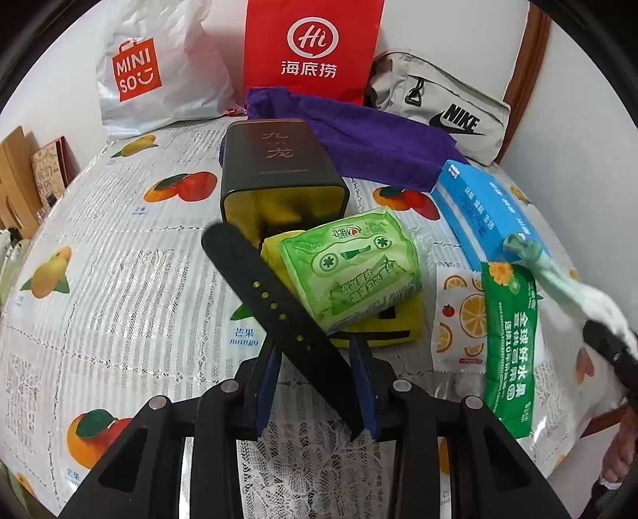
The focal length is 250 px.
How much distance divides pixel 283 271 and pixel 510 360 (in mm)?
146

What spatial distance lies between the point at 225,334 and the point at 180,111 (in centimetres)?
36.3

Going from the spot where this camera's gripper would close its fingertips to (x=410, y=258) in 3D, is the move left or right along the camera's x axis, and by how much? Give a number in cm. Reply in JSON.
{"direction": "right", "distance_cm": 5.1}

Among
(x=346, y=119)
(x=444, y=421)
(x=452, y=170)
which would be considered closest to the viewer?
(x=444, y=421)

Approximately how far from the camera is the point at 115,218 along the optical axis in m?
0.180

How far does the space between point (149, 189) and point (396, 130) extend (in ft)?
1.308

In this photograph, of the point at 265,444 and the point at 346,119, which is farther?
the point at 346,119

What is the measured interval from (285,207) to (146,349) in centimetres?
12.6

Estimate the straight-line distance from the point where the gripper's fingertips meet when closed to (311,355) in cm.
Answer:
2.9

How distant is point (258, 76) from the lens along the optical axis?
31.1 cm

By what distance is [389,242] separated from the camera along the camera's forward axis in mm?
125

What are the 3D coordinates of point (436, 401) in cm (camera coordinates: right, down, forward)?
(4.0, 4.2, 6.7)

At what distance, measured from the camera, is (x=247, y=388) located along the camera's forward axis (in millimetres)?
75

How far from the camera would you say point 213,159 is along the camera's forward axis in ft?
0.816

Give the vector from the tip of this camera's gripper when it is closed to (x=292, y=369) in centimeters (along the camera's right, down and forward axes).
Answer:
(-1.3, 1.8, 0.2)

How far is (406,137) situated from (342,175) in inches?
8.66

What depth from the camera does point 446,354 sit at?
0.118 meters

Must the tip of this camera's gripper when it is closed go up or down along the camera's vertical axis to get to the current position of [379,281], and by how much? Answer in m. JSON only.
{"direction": "up", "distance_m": 0.033}

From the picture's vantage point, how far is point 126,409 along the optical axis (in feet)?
0.320

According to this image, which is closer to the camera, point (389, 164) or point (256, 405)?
point (256, 405)

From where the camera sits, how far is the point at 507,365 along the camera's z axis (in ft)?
0.353

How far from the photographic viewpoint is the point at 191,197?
0.207 m

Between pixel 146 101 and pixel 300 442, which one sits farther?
pixel 146 101

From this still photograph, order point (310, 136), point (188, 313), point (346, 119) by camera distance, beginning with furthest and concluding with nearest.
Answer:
point (346, 119), point (310, 136), point (188, 313)

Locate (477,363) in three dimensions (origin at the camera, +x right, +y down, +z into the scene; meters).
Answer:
(0.096, 0.051, 0.116)

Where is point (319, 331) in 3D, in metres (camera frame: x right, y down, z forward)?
(0.002, 0.023, 0.105)
